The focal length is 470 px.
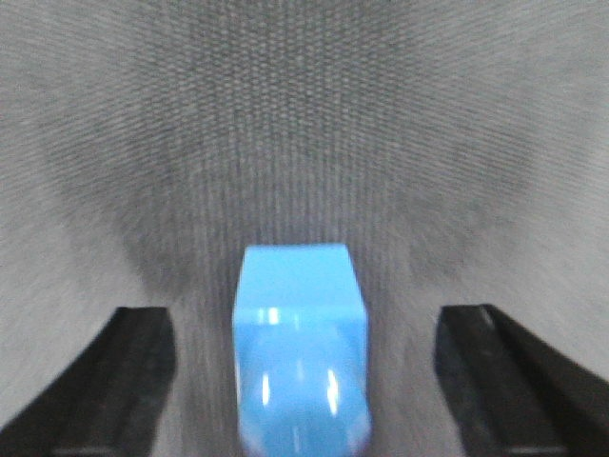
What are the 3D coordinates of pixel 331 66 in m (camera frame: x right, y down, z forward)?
(0.007, -0.039, 0.125)

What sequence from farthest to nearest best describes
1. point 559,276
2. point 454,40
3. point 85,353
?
point 559,276
point 454,40
point 85,353

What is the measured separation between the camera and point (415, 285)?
0.487ft

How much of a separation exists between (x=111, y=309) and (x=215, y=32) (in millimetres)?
89

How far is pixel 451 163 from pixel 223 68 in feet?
0.223

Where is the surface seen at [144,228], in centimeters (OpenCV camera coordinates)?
(-4.7, 0.5, 14.0)

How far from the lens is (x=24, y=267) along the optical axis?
0.144 m

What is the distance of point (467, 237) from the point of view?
14.2cm

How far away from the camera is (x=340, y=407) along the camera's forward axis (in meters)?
0.091

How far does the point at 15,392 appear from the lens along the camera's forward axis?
0.150 metres

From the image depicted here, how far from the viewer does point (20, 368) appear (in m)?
0.148

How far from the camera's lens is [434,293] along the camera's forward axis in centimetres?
15.0

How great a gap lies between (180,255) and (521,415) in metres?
0.101

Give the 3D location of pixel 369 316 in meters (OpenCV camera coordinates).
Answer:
(0.021, 0.033, 0.151)

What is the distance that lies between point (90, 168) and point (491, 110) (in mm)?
111

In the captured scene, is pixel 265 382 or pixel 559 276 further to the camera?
pixel 559 276

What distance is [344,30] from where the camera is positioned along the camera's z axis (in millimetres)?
121

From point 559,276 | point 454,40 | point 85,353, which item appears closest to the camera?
point 85,353

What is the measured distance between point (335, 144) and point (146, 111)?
52 mm

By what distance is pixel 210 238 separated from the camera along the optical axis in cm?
14.1

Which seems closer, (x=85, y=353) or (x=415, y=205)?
(x=85, y=353)

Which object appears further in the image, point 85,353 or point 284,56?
point 284,56

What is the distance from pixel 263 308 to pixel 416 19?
8.1 centimetres
